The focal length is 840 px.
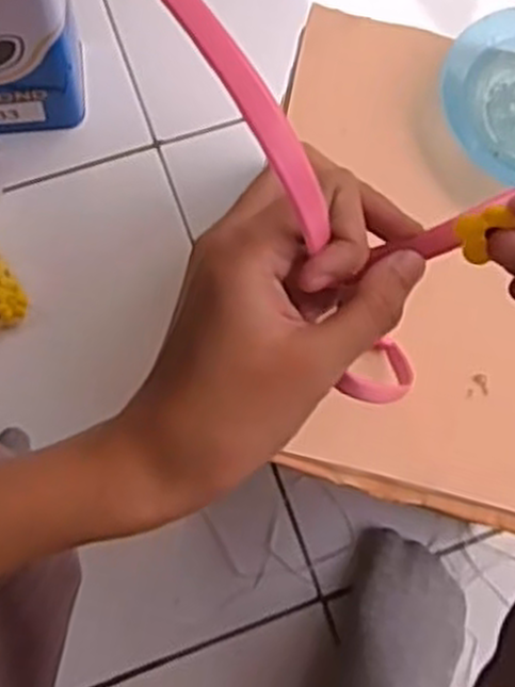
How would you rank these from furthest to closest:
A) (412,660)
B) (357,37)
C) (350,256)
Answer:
1. (412,660)
2. (357,37)
3. (350,256)

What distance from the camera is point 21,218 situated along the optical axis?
0.74 meters

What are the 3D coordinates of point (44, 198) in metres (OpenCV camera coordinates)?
(-0.193, -0.131, 0.744)

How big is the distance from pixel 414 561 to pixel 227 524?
0.457ft

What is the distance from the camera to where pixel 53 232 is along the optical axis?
0.76 m

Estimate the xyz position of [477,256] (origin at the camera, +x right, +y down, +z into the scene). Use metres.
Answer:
(0.066, -0.028, 0.261)

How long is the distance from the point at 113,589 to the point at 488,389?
334 mm

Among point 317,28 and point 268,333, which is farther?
point 317,28

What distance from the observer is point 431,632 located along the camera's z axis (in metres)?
0.66

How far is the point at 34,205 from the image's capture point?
740 millimetres

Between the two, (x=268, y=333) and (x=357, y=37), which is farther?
(x=357, y=37)

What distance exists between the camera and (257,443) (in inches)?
10.44

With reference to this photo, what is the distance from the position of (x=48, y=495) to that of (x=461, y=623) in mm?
486

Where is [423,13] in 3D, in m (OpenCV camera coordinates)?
(0.172, -0.338, 0.832)

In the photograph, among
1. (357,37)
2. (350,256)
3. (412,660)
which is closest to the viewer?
(350,256)

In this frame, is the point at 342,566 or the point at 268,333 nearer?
the point at 268,333

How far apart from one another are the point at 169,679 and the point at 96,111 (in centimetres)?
46.3

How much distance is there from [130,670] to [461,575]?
25.5cm

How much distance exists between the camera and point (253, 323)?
257 mm

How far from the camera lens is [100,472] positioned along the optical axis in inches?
10.45

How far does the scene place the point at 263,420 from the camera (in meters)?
0.26

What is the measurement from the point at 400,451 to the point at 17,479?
9.99 inches

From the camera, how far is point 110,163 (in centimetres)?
76.3
